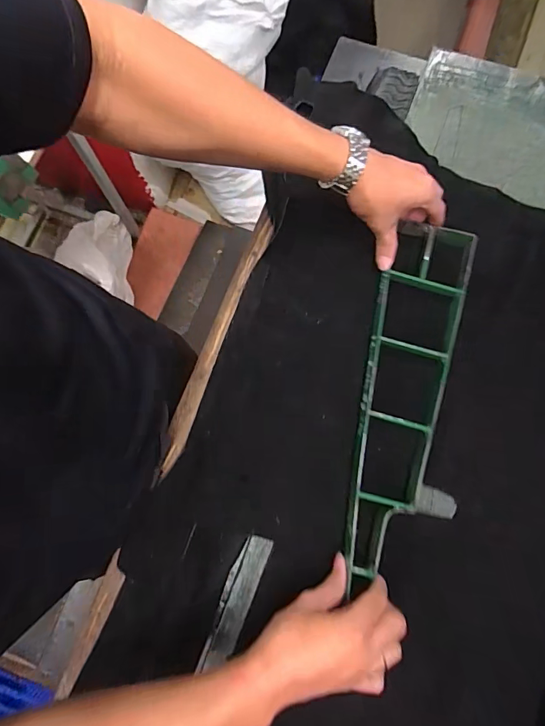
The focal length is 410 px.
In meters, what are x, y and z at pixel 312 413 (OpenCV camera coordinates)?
(0.048, 0.061, 0.492)

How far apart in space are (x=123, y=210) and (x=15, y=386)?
4.783ft

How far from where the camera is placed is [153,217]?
5.094ft

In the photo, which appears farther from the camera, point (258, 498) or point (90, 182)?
point (90, 182)

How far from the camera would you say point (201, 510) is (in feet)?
1.540

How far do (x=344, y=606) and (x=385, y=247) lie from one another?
0.377 metres

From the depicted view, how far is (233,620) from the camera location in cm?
44.5

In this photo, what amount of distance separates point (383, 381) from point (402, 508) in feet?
0.447

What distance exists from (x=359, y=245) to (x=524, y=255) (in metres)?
0.224

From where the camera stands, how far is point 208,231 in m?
1.523

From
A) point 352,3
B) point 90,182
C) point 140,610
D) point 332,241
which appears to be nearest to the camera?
point 140,610

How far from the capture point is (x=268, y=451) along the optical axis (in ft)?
1.596

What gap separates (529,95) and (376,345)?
1.443 ft

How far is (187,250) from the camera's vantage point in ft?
4.964

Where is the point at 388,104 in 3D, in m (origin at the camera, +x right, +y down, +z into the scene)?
(0.165, -0.369, 0.584)

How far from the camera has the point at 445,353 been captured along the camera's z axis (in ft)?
1.536

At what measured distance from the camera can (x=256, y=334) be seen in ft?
1.709

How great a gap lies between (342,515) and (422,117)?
54.5 cm

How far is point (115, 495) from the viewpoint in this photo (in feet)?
1.061

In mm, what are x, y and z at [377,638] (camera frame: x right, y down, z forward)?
(94, 248, 368)

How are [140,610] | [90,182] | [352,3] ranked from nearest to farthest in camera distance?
1. [140,610]
2. [352,3]
3. [90,182]

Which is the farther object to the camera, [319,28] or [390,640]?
[319,28]

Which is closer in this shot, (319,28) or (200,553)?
(200,553)
